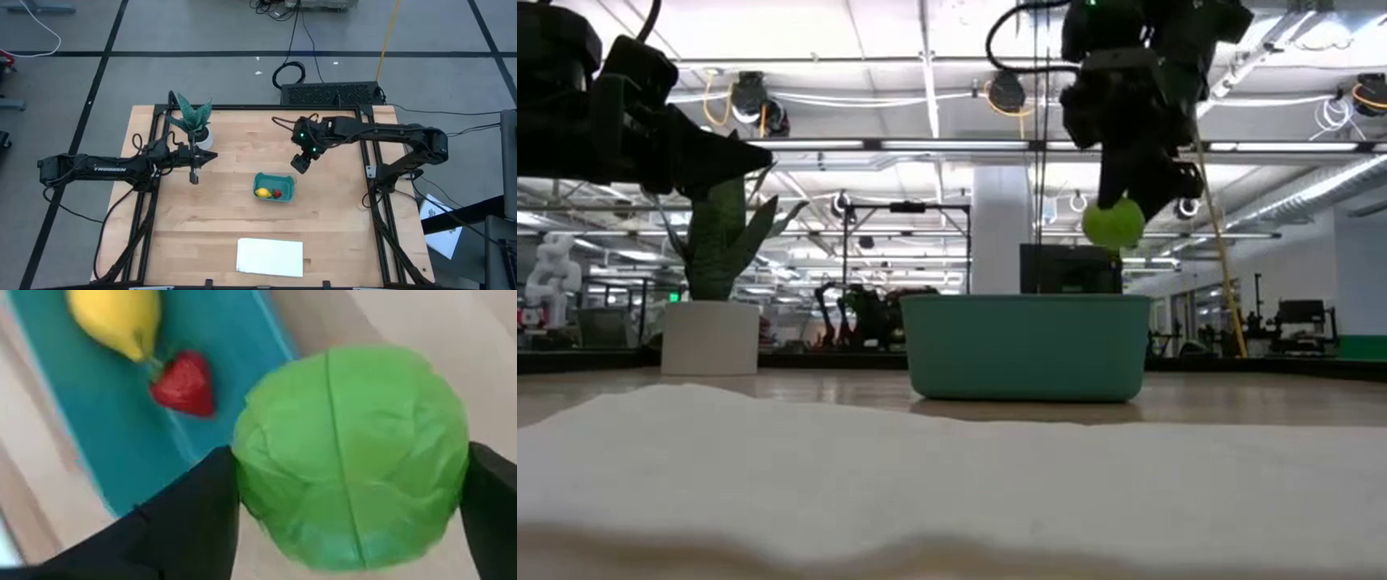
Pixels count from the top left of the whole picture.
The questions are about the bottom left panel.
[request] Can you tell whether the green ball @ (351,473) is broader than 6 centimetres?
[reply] No.
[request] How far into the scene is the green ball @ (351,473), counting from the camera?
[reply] Its depth is about 8.5 centimetres.
